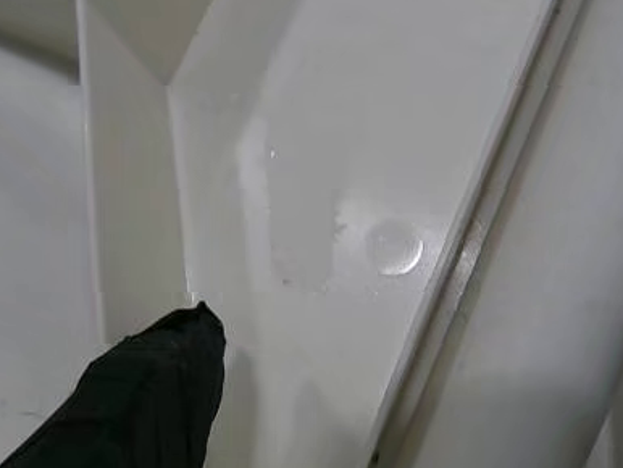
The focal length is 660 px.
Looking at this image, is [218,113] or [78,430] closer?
[78,430]

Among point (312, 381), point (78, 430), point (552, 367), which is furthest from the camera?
point (312, 381)

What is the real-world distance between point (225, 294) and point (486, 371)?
5.8cm

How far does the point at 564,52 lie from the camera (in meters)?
0.114

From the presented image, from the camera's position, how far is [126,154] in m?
0.124

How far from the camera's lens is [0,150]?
139mm

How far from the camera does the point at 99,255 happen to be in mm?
108

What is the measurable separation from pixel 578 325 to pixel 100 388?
0.066 m

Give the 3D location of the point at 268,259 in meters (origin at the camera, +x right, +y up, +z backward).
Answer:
(-0.008, -0.005, -0.132)

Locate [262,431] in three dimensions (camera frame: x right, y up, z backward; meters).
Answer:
(-0.009, -0.038, -0.125)

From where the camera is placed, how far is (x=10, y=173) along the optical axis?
0.137m

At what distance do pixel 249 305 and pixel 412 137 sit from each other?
0.152ft

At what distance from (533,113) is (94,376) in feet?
0.277

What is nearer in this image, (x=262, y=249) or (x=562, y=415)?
(x=562, y=415)

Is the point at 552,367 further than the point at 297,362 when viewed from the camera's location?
No

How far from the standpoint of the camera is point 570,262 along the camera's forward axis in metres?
0.097

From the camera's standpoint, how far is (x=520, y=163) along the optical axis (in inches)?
4.42

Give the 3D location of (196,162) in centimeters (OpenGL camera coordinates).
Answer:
(-2.4, 1.5, -14.0)

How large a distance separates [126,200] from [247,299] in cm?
3.0

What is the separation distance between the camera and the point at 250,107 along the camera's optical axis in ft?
0.456

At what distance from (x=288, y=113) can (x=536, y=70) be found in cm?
5.0

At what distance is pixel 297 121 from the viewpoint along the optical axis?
136 millimetres

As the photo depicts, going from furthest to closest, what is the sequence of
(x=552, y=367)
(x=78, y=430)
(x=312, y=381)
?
(x=312, y=381) → (x=552, y=367) → (x=78, y=430)
